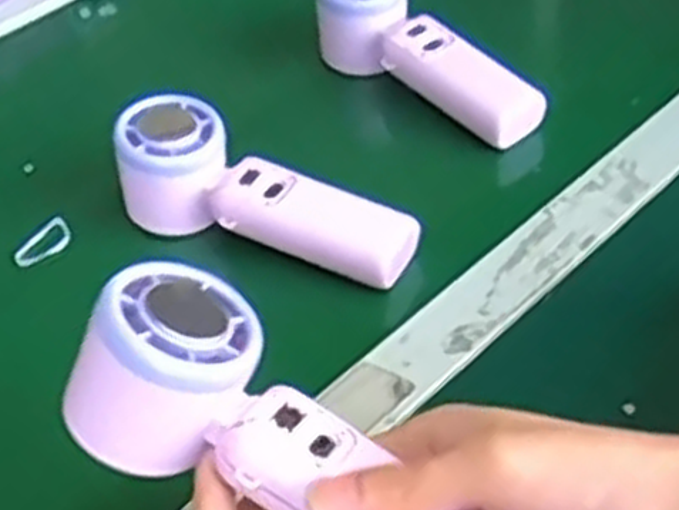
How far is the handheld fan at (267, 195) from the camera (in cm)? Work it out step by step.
Endpoints: (112, 134), (398, 279)
Real size ≈ 16.7 cm
Size in pixels = √((398 − 112)² + (279 − 134)²) = 321 px
Focal length ≈ 1080 px
Distance = focal length × real size / size in pixels = 1080 × 16.7 / 321 = 56.2 cm
